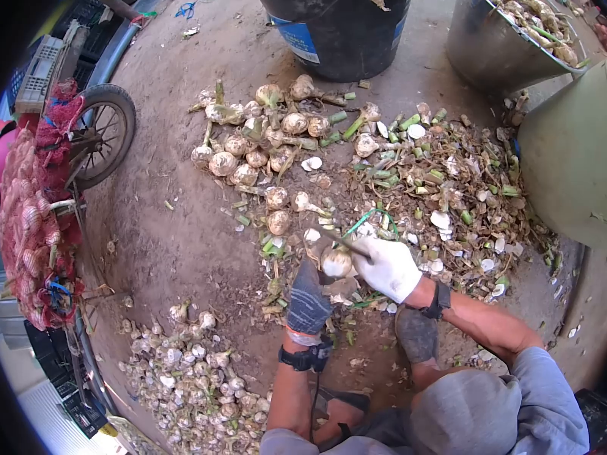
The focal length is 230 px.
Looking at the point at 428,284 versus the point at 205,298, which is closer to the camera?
the point at 428,284

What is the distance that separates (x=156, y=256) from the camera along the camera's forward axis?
0.665 meters

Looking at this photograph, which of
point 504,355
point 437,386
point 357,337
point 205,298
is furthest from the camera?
point 205,298

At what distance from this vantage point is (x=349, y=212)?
49.9cm

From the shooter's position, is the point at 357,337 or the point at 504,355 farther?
the point at 357,337

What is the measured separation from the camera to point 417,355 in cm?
43.0

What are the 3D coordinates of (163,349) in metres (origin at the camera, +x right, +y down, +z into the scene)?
(-0.530, 0.436, 0.659)

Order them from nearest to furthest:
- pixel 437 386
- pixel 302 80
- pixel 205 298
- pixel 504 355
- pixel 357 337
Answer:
pixel 437 386 → pixel 504 355 → pixel 302 80 → pixel 357 337 → pixel 205 298

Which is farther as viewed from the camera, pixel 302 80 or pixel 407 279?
pixel 302 80

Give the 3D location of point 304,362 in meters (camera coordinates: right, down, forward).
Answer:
(-0.003, 0.219, 0.335)

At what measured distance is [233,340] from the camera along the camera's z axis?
2.063 feet

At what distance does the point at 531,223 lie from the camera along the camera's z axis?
15.31 inches

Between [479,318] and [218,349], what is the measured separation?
2.353ft

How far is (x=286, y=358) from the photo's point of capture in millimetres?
335

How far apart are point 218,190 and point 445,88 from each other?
639 millimetres

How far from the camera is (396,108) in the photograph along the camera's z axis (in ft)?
1.518

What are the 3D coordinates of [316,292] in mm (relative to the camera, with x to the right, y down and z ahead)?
(18, 96, 338)

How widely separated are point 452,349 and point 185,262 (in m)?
0.804

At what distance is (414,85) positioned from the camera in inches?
17.35

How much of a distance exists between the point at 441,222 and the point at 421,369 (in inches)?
13.30

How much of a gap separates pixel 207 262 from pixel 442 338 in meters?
0.675

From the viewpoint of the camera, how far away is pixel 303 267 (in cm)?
35.9

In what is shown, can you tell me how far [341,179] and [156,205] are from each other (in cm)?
57.6
